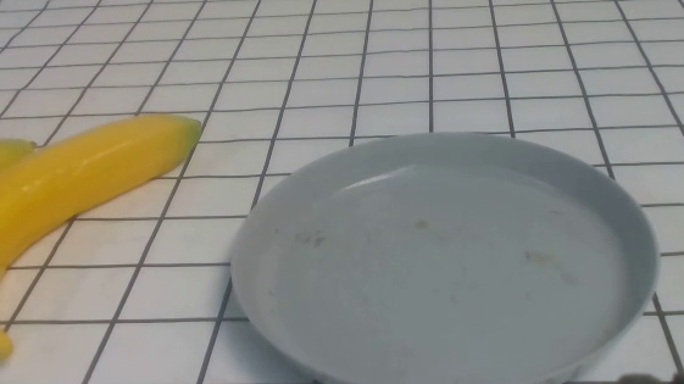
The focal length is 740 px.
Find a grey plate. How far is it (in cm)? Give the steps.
Position in the image: (444, 267)
Edge pixels: (231, 271), (657, 271)
Span in pixels = 657 − 231 = 426 px
Actual span ≈ 18.3 cm
Depth = focal length × actual span ÷ span in pixels = 740 × 18.3 ÷ 426 = 31.8 cm
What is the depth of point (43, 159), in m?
0.381
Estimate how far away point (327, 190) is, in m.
0.391
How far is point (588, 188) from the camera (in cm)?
36.8
